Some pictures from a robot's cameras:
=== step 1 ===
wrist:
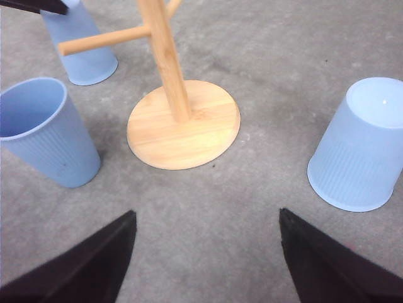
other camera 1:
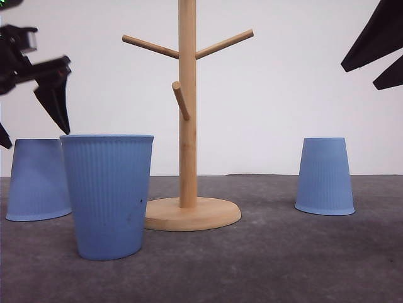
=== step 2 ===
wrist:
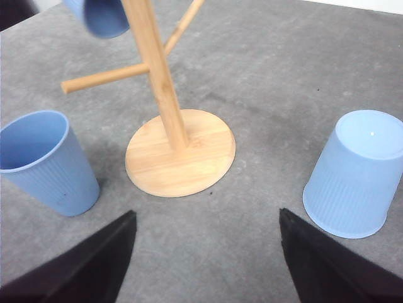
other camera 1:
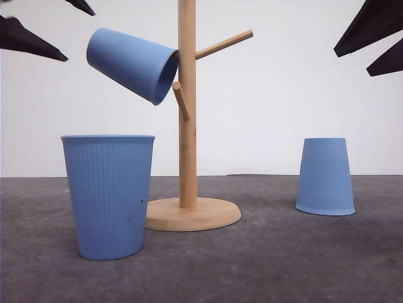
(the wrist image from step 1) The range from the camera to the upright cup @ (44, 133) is 261 mm.
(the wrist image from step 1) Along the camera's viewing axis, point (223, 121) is 357 mm out.
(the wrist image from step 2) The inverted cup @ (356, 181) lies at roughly 237 mm from the camera.
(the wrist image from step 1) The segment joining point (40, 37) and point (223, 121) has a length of 461 mm.
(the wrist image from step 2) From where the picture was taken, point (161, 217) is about 329 mm away.
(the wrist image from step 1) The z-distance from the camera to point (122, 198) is 324 mm.
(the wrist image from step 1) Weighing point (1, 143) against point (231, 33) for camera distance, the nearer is point (1, 143).
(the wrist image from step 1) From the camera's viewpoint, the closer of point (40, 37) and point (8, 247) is point (8, 247).
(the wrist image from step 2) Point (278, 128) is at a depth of 397 mm.
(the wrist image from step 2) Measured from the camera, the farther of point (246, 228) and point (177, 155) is point (177, 155).
